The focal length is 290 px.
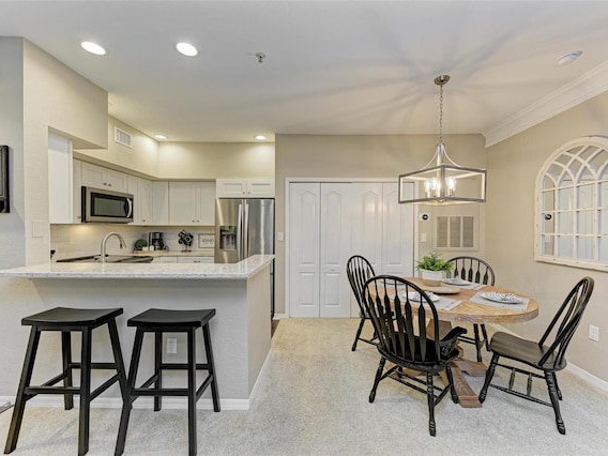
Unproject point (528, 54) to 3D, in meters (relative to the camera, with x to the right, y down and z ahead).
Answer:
(1.64, -1.27, 2.08)

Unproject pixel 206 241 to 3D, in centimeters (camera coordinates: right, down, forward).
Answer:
(-163, 22, 494)

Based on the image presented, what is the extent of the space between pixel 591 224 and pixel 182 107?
4.04 meters

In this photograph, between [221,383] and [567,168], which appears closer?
[221,383]

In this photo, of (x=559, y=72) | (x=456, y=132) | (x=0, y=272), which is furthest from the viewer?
(x=456, y=132)

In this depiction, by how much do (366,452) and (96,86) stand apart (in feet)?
11.8

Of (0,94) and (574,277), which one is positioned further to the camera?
(574,277)

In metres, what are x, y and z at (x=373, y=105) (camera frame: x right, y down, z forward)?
(0.72, -1.27, 3.01)

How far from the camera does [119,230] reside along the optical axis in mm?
4438

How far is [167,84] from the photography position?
268cm

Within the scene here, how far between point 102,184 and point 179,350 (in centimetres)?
259

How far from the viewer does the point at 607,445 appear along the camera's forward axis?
166cm

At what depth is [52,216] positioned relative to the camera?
246 centimetres

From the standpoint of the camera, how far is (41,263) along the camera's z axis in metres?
2.20

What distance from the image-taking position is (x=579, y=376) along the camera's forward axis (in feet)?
7.97

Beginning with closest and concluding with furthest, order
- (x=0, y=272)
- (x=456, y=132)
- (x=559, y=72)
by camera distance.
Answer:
(x=0, y=272)
(x=559, y=72)
(x=456, y=132)

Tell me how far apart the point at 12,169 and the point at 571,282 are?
4.57 m

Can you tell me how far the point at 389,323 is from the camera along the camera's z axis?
1.97 meters

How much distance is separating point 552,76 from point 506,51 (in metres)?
0.71

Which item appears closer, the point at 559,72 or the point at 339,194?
the point at 559,72

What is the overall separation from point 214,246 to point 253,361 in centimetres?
256

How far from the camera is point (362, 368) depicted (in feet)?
8.58

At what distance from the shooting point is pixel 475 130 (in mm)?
3765
